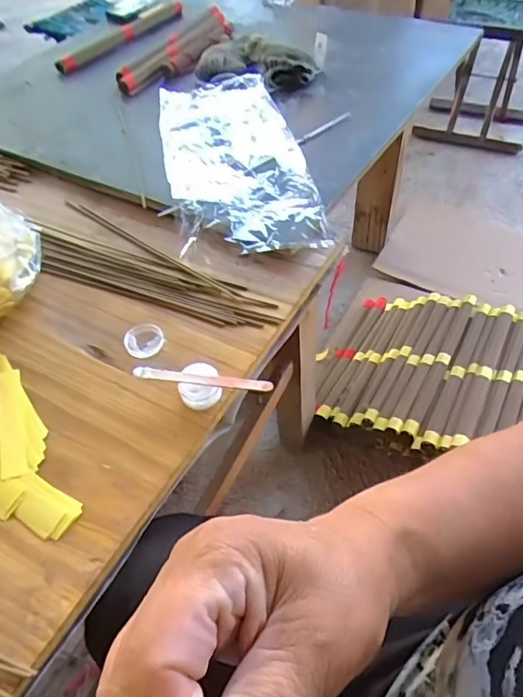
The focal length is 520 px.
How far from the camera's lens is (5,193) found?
0.71 metres

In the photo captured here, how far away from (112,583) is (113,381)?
0.18 m

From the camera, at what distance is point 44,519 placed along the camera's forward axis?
1.318ft

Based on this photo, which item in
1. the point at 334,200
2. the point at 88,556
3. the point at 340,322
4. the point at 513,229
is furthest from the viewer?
the point at 513,229

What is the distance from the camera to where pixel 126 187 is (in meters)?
0.67

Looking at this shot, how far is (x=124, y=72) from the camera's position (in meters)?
0.84

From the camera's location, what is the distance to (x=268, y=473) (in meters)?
0.88

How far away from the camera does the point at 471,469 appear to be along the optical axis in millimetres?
251

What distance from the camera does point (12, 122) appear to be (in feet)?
2.58

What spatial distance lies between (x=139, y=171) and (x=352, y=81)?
0.40 meters

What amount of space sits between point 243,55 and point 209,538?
0.90 meters

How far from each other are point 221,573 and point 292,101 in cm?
79.1

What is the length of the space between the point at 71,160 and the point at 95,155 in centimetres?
3.3

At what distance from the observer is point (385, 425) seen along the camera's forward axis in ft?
2.58

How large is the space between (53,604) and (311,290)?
369 millimetres

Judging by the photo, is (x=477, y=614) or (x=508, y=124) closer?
(x=477, y=614)

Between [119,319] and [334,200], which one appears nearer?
[119,319]

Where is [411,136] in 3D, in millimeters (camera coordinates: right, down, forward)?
(430, -610, 1495)

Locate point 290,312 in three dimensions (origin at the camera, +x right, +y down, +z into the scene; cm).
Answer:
(2.9, -3.7, 53.2)

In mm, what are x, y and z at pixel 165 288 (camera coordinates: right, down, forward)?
(-104, -64, 560)

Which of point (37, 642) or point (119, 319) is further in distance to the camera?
point (119, 319)

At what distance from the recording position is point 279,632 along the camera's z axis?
147mm

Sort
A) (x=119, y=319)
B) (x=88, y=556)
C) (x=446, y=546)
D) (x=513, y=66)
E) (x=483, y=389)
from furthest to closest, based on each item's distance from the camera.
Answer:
(x=513, y=66)
(x=483, y=389)
(x=119, y=319)
(x=88, y=556)
(x=446, y=546)
